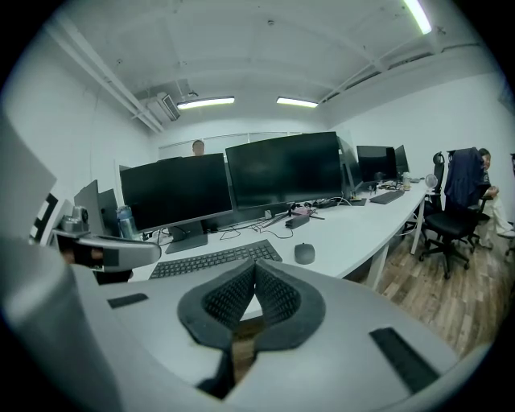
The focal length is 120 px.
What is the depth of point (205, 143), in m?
2.799
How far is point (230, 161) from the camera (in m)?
0.639
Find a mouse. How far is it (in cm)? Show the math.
Location: (304, 251)
Opposite edges: (294, 253), (315, 253)
Apparent span = 315 - 294 = 21 px
Actual span ≈ 5.7 cm
Distance from the camera = focal length × actual span / apparent span = 120 × 5.7 / 21 = 32.6 cm
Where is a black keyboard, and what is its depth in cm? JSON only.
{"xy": [261, 249], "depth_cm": 38.9}
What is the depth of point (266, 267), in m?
0.089
